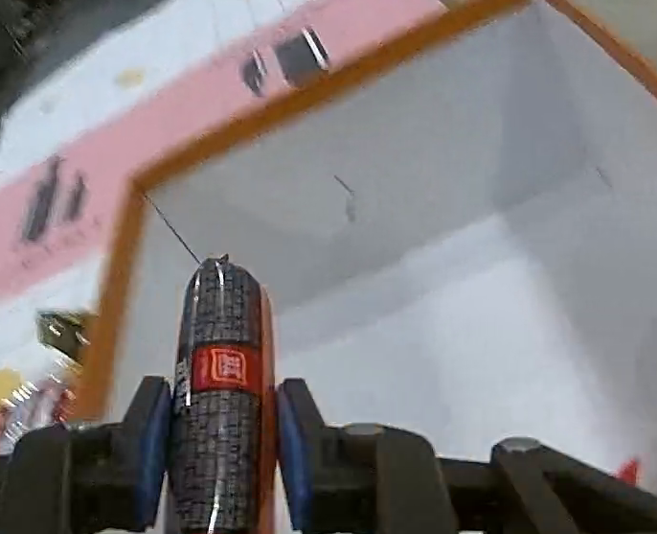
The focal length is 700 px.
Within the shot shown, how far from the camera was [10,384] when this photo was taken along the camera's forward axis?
476 mm

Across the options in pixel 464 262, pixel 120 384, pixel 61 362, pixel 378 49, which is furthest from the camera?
pixel 61 362

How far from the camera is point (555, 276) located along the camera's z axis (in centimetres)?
32.2

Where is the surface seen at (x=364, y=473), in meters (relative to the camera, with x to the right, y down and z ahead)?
(0.005, 0.028, 0.096)

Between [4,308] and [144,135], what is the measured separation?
9.07 inches

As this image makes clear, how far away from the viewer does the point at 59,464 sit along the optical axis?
0.081 meters

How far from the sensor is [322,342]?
0.362 m

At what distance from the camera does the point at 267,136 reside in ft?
1.071

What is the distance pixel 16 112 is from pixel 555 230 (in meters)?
1.004

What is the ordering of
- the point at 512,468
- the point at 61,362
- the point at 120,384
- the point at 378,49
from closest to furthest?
the point at 512,468
the point at 120,384
the point at 378,49
the point at 61,362

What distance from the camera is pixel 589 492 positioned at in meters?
0.083

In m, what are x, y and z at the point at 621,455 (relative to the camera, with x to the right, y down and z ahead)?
(0.110, 0.070, 0.245)

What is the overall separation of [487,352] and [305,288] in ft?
0.368

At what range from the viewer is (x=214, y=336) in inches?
5.26

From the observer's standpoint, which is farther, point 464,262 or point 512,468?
point 464,262

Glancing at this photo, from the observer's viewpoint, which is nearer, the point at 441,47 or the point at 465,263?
the point at 441,47

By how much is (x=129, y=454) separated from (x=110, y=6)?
391.7cm

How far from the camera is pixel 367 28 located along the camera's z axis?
2.062ft

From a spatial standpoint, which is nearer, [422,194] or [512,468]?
[512,468]

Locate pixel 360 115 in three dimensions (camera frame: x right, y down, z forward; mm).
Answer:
(15, -69, 326)

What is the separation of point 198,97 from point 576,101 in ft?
1.521

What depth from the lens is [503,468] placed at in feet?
0.290

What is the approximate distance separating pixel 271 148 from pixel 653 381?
0.197 metres
